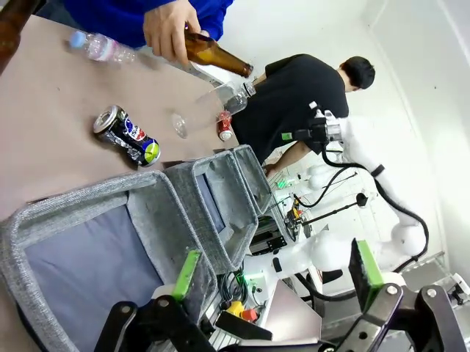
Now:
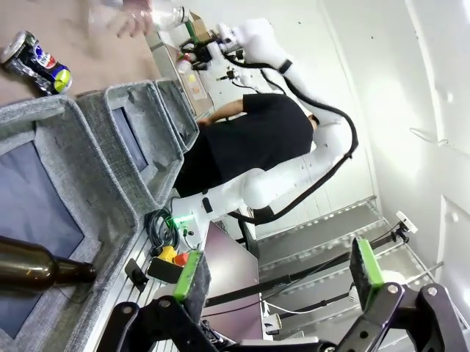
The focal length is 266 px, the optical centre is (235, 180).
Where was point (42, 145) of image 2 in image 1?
[134, 209]
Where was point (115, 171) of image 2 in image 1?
[199, 235]
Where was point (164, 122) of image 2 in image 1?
[242, 188]
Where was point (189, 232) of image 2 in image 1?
[258, 289]
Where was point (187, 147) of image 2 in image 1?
[261, 210]
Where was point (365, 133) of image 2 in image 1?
[433, 187]
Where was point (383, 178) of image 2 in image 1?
[452, 233]
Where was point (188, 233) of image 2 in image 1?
[256, 290]
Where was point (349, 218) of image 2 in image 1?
[417, 276]
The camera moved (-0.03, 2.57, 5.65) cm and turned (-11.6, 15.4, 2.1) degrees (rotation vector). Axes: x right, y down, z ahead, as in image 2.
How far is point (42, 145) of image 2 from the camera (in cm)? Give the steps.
In image 1: (134, 209)
Lens distortion: too large to triangulate
Estimated depth ~ 30.8 cm
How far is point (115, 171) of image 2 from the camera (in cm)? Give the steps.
In image 1: (199, 235)
Lens distortion: too large to triangulate
Estimated depth ~ 39.3 cm
